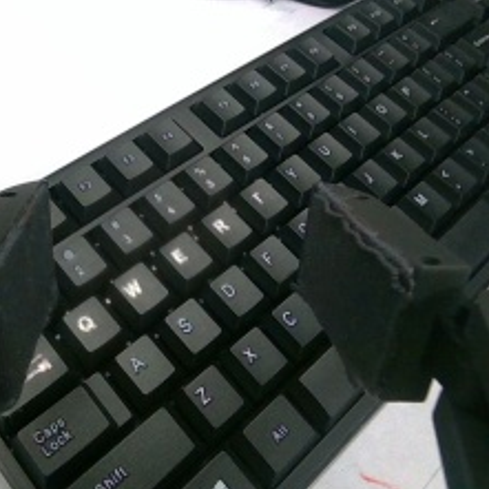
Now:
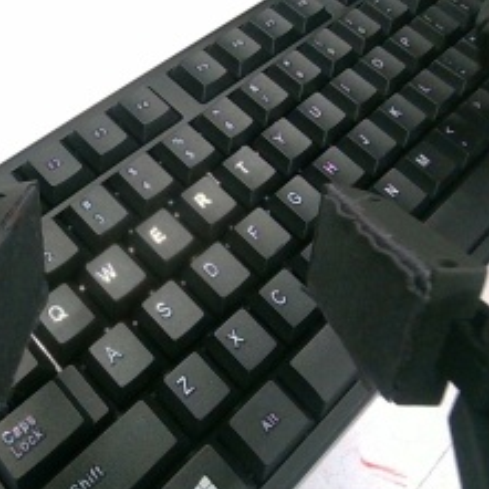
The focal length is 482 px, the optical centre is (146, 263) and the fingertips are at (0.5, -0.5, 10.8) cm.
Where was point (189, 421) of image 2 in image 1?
[206, 429]
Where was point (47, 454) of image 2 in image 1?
[74, 455]
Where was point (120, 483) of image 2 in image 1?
[142, 483]
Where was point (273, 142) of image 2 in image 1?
[285, 176]
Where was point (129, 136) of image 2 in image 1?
[155, 164]
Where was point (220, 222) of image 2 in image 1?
[236, 247]
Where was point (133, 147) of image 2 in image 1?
[158, 174]
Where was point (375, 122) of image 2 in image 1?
[378, 163]
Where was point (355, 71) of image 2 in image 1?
[360, 116]
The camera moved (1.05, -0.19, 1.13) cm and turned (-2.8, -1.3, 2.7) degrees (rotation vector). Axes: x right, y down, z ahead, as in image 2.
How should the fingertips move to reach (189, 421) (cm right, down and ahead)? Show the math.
Match in image 1: (206, 429)
Lens distortion: small
Corrected for the turn = (206, 429) rotated by (2.8, 1.3, -2.7) degrees = (223, 400)
Disparity in x = 223 - 189 = 34 px
Pixels from centre = 223 - 146 = 77 px
Depth = (focal length * move right - pixels from centre * move ahead) / disparity = (482 * 1.05 - 77 * 1.13) / 34 = (506.1 - 87.01) / 34 = 419.09 / 34 = 12.3 cm
Right of the camera = (x - centre x) * depth / focal length = (189 - 146) * 12.3 / 482 = 1.1 cm
Down from the camera = (y - centre y) * depth / focal length = (421 - 263) * 12.3 / 482 = 4.0 cm
Offset = (right, down, depth) - fingertips = (1.1, 4.0, 12.3) - (0.5, -0.5, 10.8) = (0.6, 4.5, 1.5) cm
Between the fingers? no
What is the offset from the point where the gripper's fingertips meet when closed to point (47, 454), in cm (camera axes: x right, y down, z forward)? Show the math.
Match in image 1: (74, 455)
Lens distortion: small
Corrected for the turn = (74, 455) rotated by (2.8, 1.3, -2.7) degrees = (95, 431)
Disparity in x = 95 - 47 = 48 px
Pixels from centre = 95 - 146 = -51 px
Depth = (focal length * move right - pixels from centre * move ahead) / disparity = (482 * 1.05 - (-51) * 1.13) / 48 = (506.1 - (-57.63)) / 48 = 563.73 / 48 = 11.7 cm
Right of the camera = (x - centre x) * depth / focal length = (47 - 146) * 11.7 / 482 = -2.4 cm
Down from the camera = (y - centre y) * depth / focal length = (454 - 263) * 11.7 / 482 = 4.6 cm
Offset = (right, down, depth) - fingertips = (-2.4, 4.6, 11.7) - (0.5, -0.5, 10.8) = (-2.9, 5.1, 0.9) cm
Between the fingers? no
